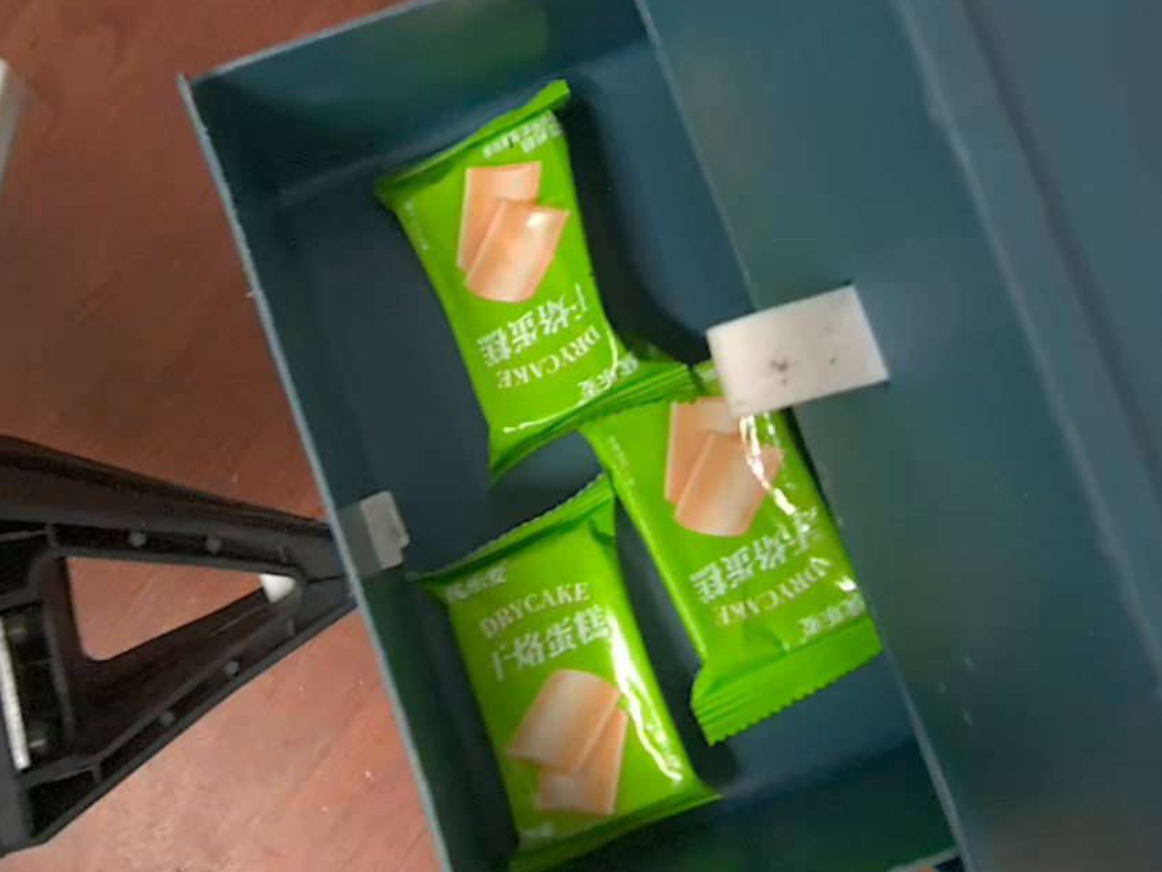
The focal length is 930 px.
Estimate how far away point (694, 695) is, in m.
0.250
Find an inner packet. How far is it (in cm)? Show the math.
Location: (482, 207)
Edges: (471, 137), (583, 416)
Size in the image = √((583 − 471)² + (416 − 137)²) = 301 px
Physical size ≈ 8.3 cm
Distance from the camera = focal length × physical size ÷ size in the image = 930 × 8.3 ÷ 301 = 25.6 cm
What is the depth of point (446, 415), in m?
0.276
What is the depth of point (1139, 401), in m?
0.096
